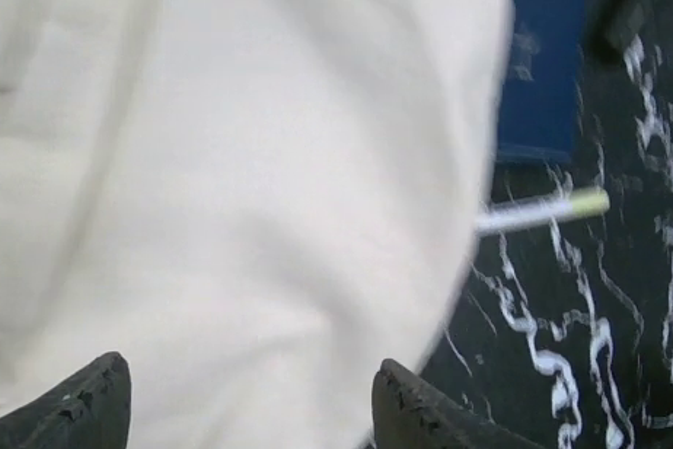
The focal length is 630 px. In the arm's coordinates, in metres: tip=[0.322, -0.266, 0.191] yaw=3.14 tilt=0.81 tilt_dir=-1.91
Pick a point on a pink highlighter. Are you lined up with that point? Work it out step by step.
Pink highlighter: pixel (635, 5)
Spot straight below the gripper: (158, 302)
Gap right in the image ≈ 0.295 m
Gap up in the image ≈ 0.161 m
Image right, in the arm's axes = (cos(yaw), sin(yaw)) = (cos(3.14), sin(3.14)) = (-1.000, 0.002)
Image up, in the arm's axes = (-sin(yaw), cos(yaw)) = (-0.002, -1.000)
Move = gap right × image right + gap up × image up = 0.295 × (-1.000, 0.002) + 0.161 × (-0.002, -1.000) = (-0.295, -0.160) m
New position = tip + move = (0.322, -0.266) + (-0.295, -0.160) = (0.027, -0.426) m
Length of the move = √((-0.295)² + (-0.160)²) = 0.336 m
Lined up (within 0.02 m)? 0.336 ≥ 0.02, so no
